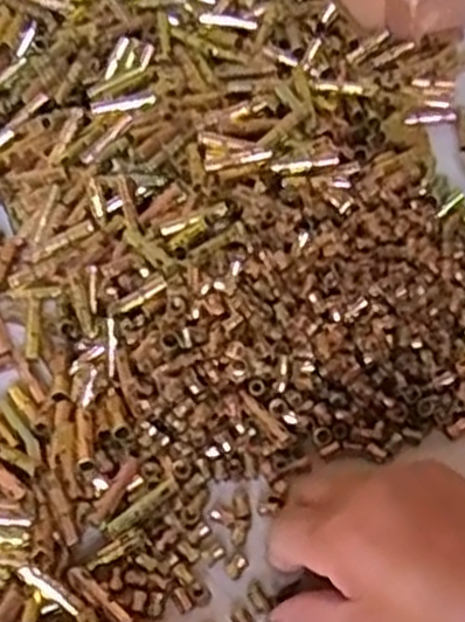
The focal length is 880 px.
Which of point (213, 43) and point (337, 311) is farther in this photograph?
point (213, 43)

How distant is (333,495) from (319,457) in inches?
3.27

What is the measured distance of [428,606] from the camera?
1.079ft

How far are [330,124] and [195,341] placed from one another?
168 millimetres

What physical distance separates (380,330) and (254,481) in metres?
0.101

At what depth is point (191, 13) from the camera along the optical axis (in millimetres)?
616

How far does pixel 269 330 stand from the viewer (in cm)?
45.3

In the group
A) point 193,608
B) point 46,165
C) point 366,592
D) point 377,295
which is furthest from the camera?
point 46,165

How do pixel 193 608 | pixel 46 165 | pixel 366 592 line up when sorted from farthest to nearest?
pixel 46 165 → pixel 193 608 → pixel 366 592

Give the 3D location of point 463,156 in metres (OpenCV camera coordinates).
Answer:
(0.142, -0.095, 0.540)

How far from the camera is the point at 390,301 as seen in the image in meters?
0.455

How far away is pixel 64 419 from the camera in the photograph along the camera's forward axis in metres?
0.461

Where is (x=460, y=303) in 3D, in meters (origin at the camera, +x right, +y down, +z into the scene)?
(0.125, -0.004, 0.477)

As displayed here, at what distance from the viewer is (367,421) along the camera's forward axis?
1.473 ft

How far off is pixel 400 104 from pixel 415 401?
20.9 cm

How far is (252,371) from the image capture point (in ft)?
1.506

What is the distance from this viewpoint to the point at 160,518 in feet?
1.435

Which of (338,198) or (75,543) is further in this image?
(338,198)

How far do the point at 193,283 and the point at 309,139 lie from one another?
0.116 m

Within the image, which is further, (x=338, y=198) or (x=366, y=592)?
(x=338, y=198)

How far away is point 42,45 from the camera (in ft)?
1.962

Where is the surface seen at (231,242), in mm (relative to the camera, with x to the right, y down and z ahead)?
(0, -36, 473)

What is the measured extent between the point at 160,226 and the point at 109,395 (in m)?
0.105
